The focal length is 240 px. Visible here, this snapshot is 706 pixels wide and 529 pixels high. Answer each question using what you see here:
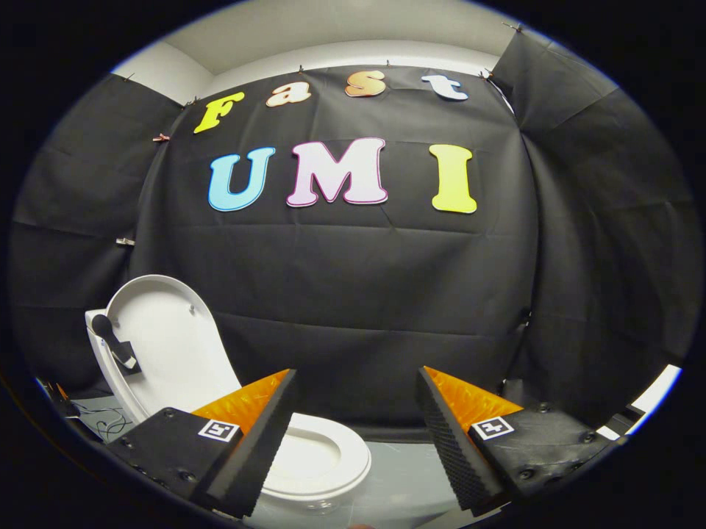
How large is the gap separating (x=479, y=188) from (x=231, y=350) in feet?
3.752

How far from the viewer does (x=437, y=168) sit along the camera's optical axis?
0.761 m

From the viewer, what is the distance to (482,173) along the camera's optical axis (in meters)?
0.733

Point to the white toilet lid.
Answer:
(166, 346)

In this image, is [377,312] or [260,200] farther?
[260,200]

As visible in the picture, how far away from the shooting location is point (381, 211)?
0.770 metres

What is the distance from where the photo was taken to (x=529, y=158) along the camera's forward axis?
2.253 feet

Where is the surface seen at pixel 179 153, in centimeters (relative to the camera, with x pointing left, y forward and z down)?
(105.6, 102.5, -78.5)

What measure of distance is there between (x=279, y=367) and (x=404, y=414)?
48.1cm

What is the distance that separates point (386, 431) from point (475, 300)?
630 millimetres

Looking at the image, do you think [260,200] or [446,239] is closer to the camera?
[446,239]

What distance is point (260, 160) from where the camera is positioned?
88.7 centimetres

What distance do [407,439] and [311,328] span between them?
2.005 ft

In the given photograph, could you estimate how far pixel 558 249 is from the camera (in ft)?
1.949

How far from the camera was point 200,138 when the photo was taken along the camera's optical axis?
1013mm

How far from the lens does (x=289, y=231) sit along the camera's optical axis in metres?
0.809

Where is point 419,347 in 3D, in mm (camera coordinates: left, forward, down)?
(-208, 695, 300)
